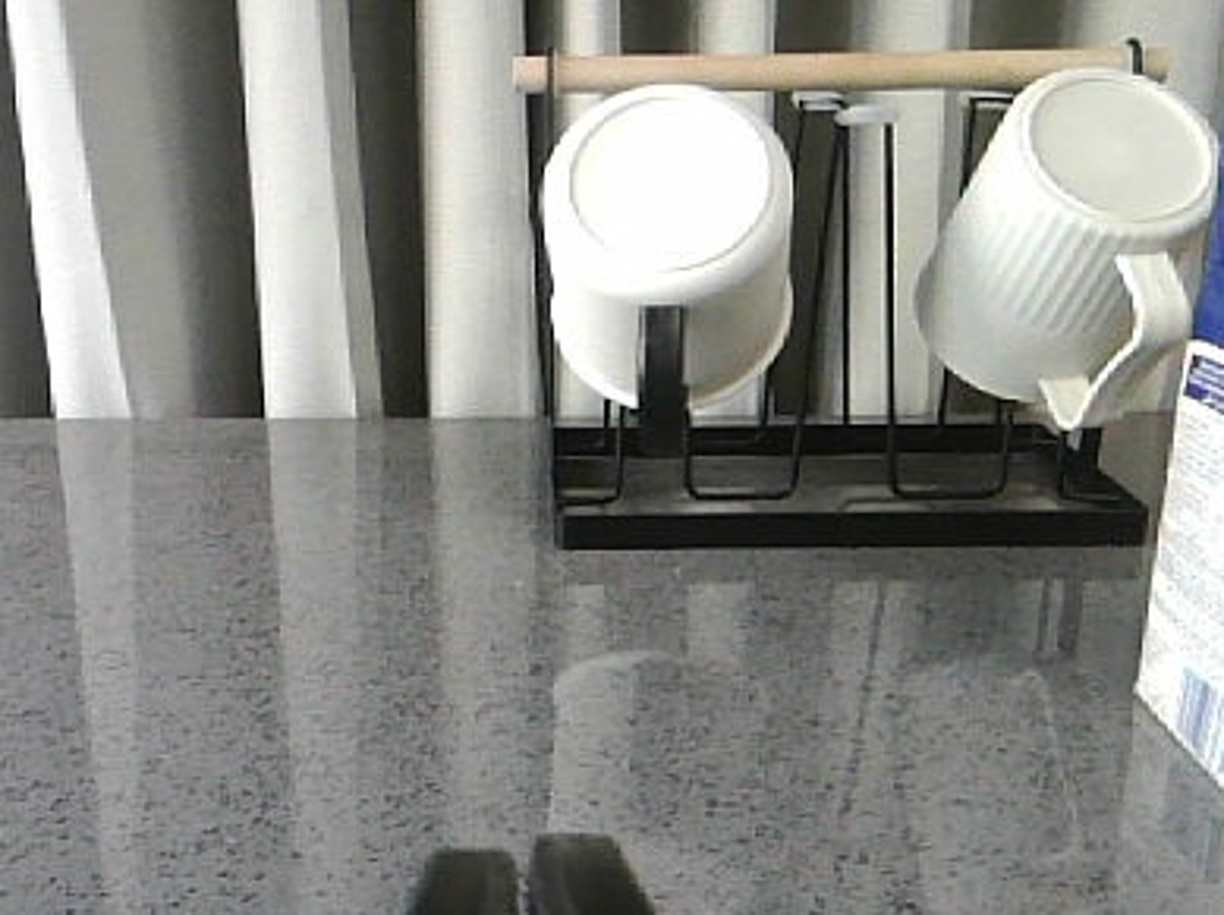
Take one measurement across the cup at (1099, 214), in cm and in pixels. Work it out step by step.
Physical span ≈ 11.8 cm
Edge pixels: (1007, 398), (1162, 89)
Span in the image = √((1162 - 1007)² + (398 - 89)²) = 346 px
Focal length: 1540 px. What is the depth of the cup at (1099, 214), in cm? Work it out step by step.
Depth = focal length · physical span / span in the image = 1540 · 11.8 / 346 = 52.5 cm
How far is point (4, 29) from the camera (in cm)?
75.5
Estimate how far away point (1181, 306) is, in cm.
50.2
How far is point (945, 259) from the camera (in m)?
0.58
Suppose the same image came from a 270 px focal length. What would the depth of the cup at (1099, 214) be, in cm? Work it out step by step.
Depth = focal length · physical span / span in the image = 270 · 11.8 / 346 = 9.2 cm
